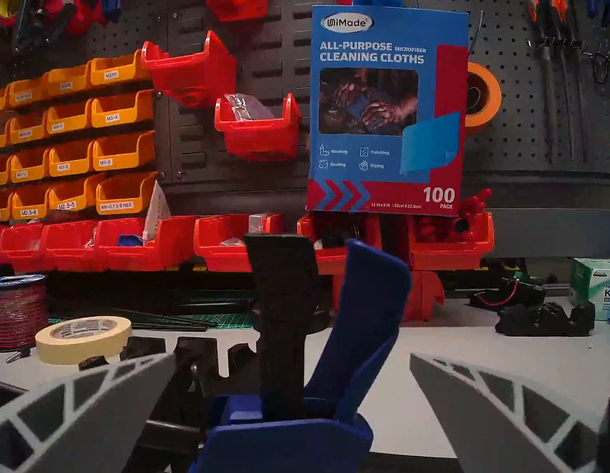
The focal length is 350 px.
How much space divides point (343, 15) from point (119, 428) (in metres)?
0.440

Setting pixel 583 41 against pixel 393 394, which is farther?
pixel 583 41

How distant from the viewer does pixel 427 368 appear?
3.74 inches

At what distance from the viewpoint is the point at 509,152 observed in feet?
1.908

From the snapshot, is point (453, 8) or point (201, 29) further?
point (201, 29)

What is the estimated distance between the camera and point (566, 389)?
0.272 m

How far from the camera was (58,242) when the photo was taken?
0.497 m

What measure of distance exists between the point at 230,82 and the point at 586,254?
0.672 m

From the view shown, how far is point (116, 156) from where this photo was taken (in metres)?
0.573

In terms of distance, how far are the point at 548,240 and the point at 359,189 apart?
1.230 feet

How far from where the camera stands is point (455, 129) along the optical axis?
396 mm

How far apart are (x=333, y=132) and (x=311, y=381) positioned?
12.61 inches

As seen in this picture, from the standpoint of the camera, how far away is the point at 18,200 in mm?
612

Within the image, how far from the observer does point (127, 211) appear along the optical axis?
1.890 feet

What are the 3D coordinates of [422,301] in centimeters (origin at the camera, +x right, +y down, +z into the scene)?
(16.4, 8.8, 47.9)

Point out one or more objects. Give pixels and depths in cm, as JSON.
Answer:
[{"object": "clamp", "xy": [277, 448], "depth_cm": 12.7}]

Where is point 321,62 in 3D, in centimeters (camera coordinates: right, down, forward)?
(1.9, -19.9, 39.6)

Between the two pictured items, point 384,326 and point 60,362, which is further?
point 60,362
